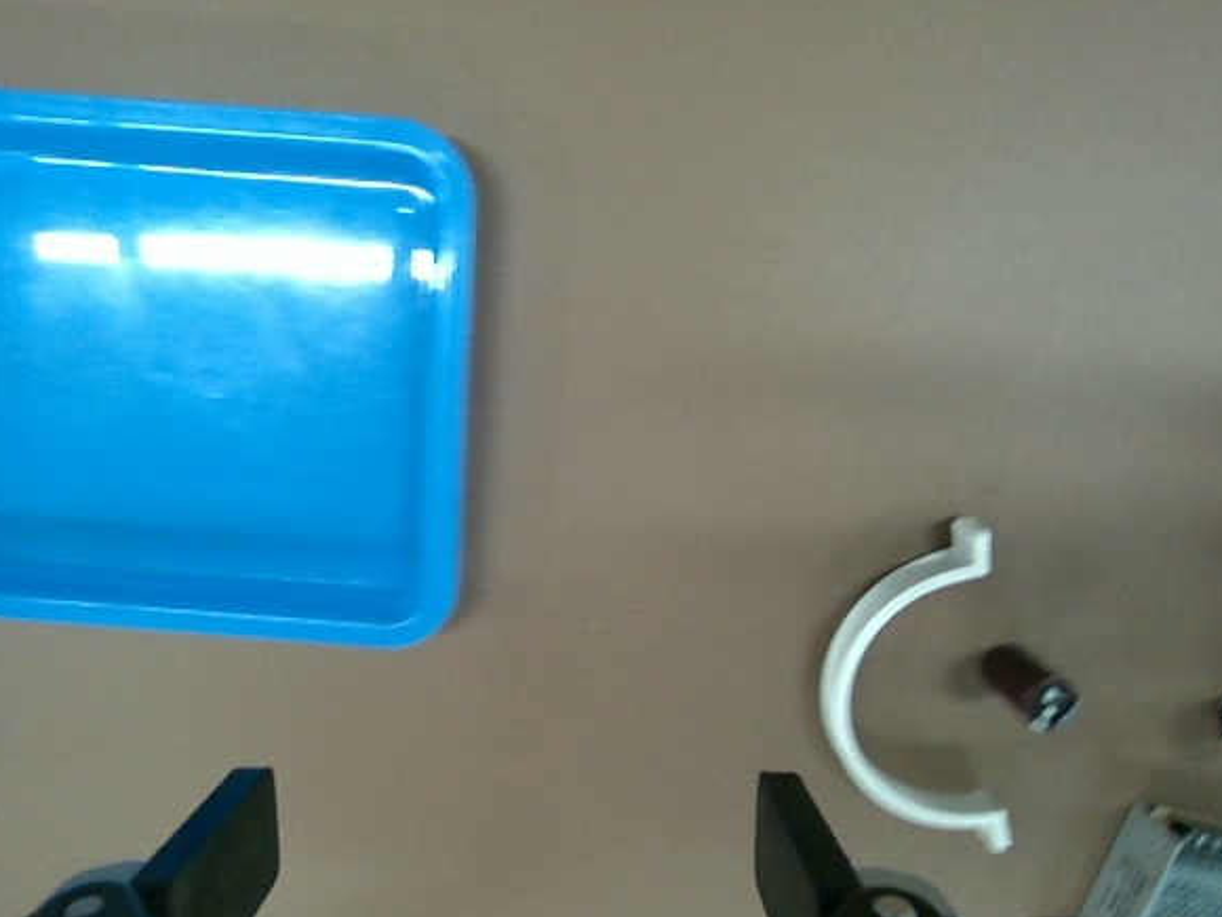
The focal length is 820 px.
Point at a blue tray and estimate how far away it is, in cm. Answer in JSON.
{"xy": [178, 325], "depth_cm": 42.6}
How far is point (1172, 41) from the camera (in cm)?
39.1
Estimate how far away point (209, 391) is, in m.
0.434
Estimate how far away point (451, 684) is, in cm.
47.3
